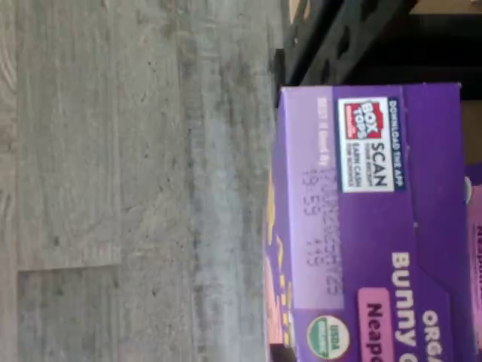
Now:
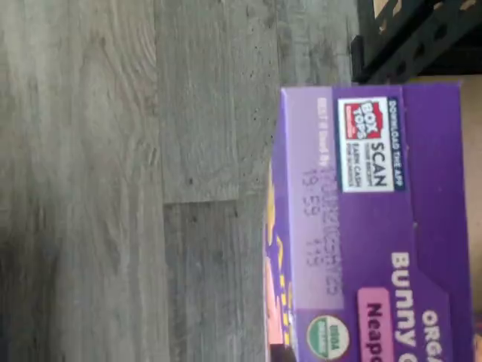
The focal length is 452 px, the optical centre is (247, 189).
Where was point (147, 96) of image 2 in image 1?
[3, 126]
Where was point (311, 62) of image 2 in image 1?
[222, 82]
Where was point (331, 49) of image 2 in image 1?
[248, 66]
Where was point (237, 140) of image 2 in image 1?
[122, 184]
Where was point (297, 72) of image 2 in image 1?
[204, 95]
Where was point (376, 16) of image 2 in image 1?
[291, 21]
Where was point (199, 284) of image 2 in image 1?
out of view
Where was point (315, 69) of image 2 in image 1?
[227, 91]
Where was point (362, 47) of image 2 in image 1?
[283, 62]
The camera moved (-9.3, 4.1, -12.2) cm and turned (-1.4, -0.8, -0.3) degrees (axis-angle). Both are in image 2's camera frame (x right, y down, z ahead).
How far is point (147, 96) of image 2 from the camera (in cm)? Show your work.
Same point in image 1: (3, 126)
Lens distortion: small
With the camera's turn undone = (3, 126) rotated by (1.4, 0.8, 0.3) degrees = (11, 114)
Parallax in x = 11 - 147 = -136 px
Pixels from centre = 11 - 247 = -236 px
Depth = (focal length * move right - pixels from centre * move ahead) / parallax = (452 * (-9.3) - (-236) * (-12.2)) / (-136) = (-4203.6 - 2879.2) / (-136) = -7082.8 / (-136) = 52.1 cm
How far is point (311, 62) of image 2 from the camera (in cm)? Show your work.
Same point in image 1: (222, 82)
Lens distortion: small
With the camera's turn undone = (222, 82) rotated by (1.4, 0.8, 0.3) degrees = (229, 70)
Parallax in x = 229 - 311 = -82 px
Pixels from centre = 229 - 247 = -18 px
Depth = (focal length * move right - pixels from centre * move ahead) / parallax = (452 * (-9.3) - (-18) * (-12.2)) / (-82) = (-4203.6 - 219.6) / (-82) = -4423.2 / (-82) = 53.9 cm
